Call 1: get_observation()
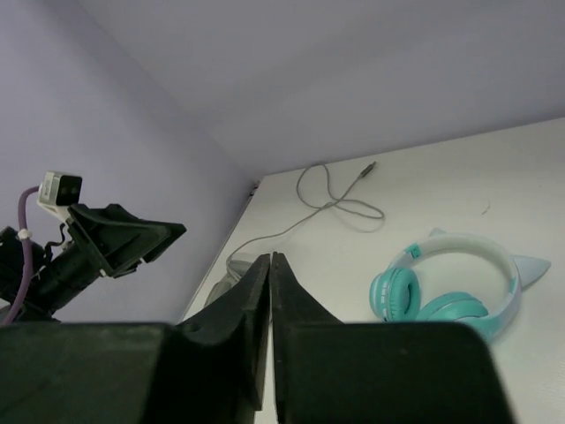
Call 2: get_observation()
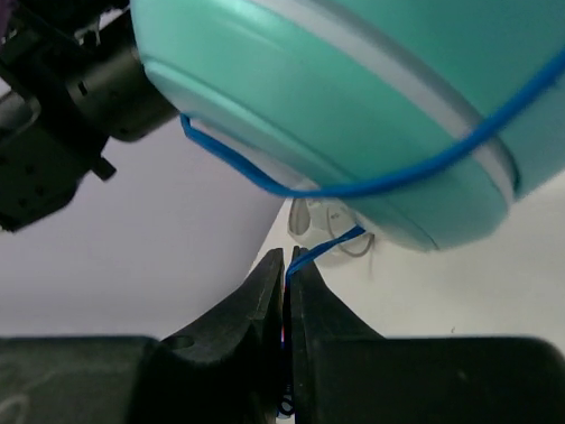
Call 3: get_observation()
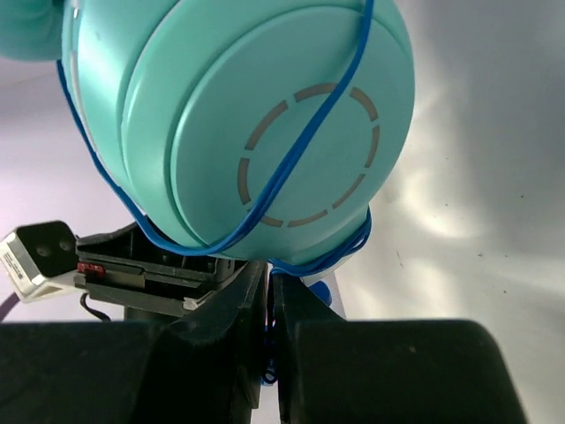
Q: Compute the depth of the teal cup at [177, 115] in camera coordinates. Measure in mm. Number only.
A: 85
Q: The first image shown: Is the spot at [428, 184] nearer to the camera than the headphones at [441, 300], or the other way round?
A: headphones at [441, 300]
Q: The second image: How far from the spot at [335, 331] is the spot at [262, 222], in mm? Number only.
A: 714
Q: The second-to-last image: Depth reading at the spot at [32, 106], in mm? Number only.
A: 217
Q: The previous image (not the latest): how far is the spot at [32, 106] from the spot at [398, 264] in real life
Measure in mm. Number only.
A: 325
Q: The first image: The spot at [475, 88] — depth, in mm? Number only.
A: 590
